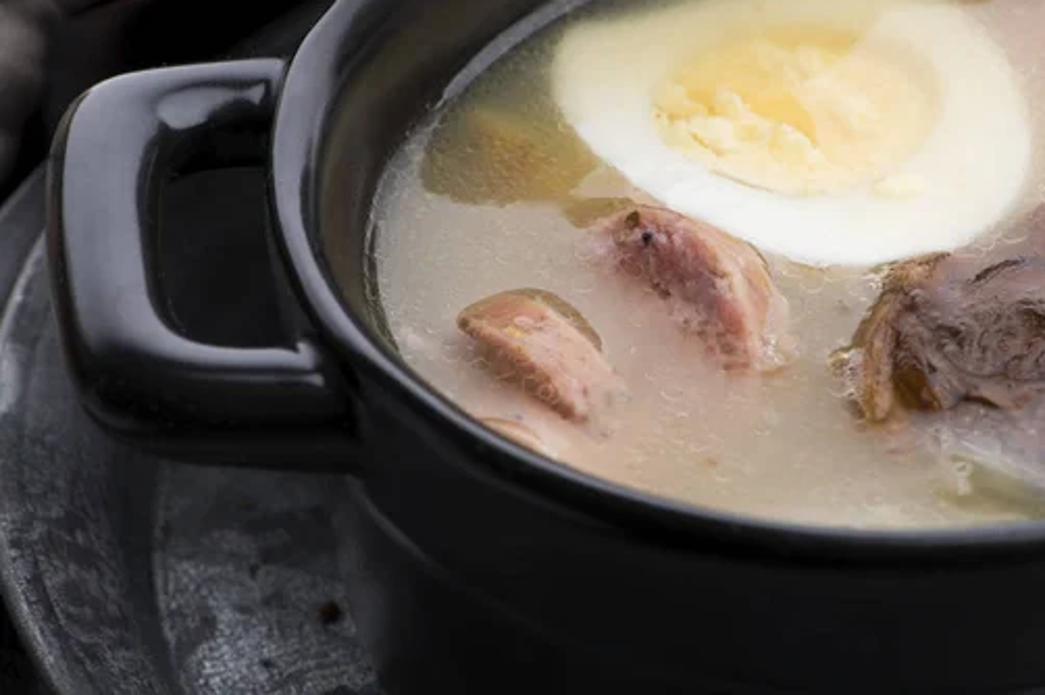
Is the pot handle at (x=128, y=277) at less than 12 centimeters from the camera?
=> Nope
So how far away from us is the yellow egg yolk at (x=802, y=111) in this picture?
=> 28.3 centimeters
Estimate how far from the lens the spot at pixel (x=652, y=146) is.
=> 28.2 centimeters
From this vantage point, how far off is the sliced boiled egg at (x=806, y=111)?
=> 28.3 centimeters
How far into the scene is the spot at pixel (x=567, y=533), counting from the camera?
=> 22.0 centimeters
